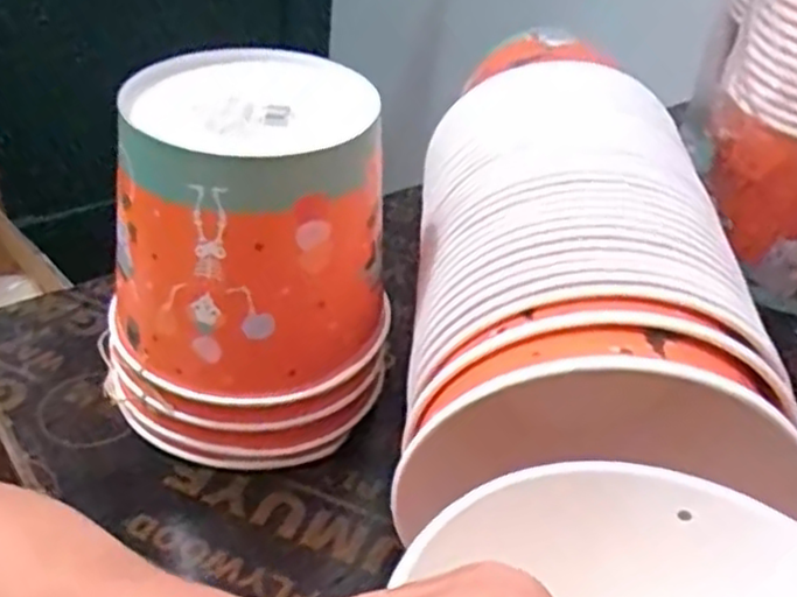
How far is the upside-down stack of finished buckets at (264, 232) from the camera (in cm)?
47.5
